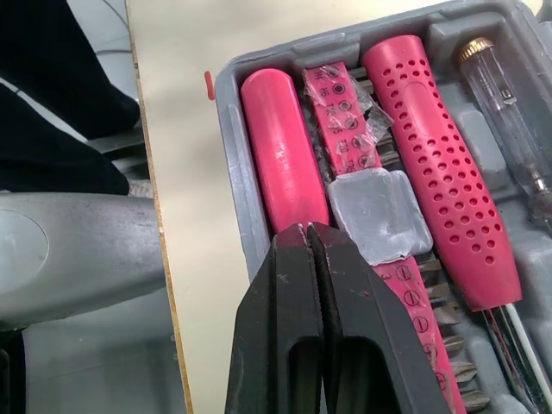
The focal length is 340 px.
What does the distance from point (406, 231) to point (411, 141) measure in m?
0.033

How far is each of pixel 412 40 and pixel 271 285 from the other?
0.112 m

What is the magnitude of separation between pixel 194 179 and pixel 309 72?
0.064 m

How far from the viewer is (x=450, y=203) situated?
0.108 m

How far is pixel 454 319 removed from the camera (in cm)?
10.4

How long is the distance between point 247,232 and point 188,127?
0.225 ft

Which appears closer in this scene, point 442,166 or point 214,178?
point 442,166

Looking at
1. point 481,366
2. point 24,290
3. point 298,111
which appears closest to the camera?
point 481,366

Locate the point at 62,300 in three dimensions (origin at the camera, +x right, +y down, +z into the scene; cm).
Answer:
(-14.7, 6.3, 22.9)

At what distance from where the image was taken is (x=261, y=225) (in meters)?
0.112

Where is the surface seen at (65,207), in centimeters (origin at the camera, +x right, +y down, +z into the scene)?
(-15.5, -0.1, 24.4)

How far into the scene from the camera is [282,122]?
118 millimetres

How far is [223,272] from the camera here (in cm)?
13.1

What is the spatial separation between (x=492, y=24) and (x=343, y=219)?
93 mm

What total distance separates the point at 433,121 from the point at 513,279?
57 millimetres

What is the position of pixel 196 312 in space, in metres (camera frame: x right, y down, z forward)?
(-0.031, 0.040, 0.129)

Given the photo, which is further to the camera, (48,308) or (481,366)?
(48,308)

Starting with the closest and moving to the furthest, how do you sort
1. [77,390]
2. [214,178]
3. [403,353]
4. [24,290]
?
[403,353]
[214,178]
[24,290]
[77,390]

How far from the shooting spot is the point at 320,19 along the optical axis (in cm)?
15.8

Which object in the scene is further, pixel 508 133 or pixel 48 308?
pixel 48 308

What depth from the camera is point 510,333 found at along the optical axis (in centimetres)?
10.0

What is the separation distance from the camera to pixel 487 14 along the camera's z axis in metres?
0.124

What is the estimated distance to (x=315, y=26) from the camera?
0.157m
